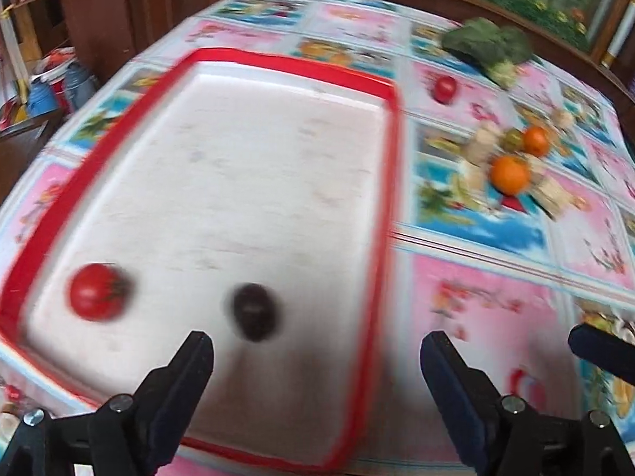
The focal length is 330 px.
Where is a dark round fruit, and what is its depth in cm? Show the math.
Position in the image: (255, 311)
Edges: (233, 321), (277, 302)
Apparent span = sqrt((277 - 233)^2 + (321 - 302)^2) = 48 px
Physical span ≈ 2.2 cm
Depth = focal length * physical span / apparent span = 330 * 2.2 / 48 = 15.1 cm
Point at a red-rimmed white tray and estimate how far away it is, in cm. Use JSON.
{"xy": [234, 177], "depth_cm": 21.5}
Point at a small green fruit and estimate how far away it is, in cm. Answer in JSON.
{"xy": [513, 138], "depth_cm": 26.5}
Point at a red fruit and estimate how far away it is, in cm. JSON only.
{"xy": [444, 89], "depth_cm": 29.3}
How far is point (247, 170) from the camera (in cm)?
21.9
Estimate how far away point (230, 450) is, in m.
0.11
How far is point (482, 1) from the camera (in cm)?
86.3
